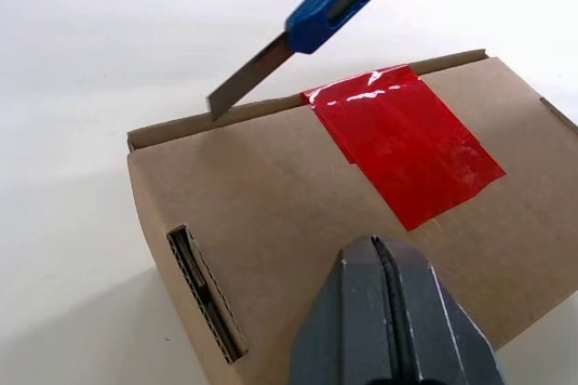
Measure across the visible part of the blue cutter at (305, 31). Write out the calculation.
True size ~ 1.1 cm
Opposite edges: (291, 14), (319, 47)
Size in pixels = sqrt((319 - 291)**2 + (47 - 14)**2) = 43 px
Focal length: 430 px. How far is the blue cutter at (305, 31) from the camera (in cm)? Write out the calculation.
Distance from the camera = focal length * true size / size in pixels = 430 * 1.1 / 43 = 11.0 cm
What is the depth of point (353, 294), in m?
0.069
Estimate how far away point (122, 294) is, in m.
0.156
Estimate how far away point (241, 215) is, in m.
0.107
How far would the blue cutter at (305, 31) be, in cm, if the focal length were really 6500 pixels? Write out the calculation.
Distance from the camera = focal length * true size / size in pixels = 6500 * 1.1 / 43 = 166.3 cm
